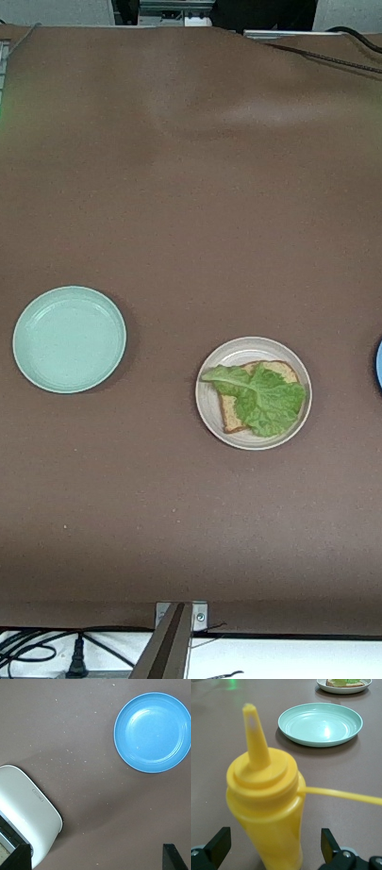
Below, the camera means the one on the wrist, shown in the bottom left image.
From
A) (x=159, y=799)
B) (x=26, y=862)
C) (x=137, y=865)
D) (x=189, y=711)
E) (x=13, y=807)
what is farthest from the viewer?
(x=137, y=865)

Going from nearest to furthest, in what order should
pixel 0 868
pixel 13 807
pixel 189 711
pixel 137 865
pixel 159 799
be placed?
1. pixel 0 868
2. pixel 13 807
3. pixel 189 711
4. pixel 159 799
5. pixel 137 865

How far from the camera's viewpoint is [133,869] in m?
0.642

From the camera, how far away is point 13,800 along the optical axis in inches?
18.71

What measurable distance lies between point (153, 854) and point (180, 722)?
370 mm

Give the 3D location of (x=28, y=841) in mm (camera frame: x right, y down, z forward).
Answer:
(-134, 136, 466)

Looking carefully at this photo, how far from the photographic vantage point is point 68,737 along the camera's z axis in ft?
1.888

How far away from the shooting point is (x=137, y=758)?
0.566m

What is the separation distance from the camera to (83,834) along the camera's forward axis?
0.629 meters

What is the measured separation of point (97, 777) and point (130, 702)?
208mm

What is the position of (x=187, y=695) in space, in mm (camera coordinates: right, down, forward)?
(232, -198, 535)

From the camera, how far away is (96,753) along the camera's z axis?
1.903 feet

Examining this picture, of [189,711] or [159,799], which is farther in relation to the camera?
[159,799]

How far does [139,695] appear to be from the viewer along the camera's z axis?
521 millimetres

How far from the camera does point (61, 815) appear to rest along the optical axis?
0.621 meters

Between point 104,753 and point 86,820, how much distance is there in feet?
0.625

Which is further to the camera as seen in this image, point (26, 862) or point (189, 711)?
point (189, 711)

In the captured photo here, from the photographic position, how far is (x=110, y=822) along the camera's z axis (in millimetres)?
617

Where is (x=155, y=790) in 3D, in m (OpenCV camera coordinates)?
(0.162, 0.044, 0.591)

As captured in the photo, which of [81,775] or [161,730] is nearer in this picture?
[161,730]

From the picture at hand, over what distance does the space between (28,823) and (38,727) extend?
0.244 metres

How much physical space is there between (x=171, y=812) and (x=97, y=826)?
0.204 metres

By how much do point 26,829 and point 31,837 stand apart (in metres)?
0.018
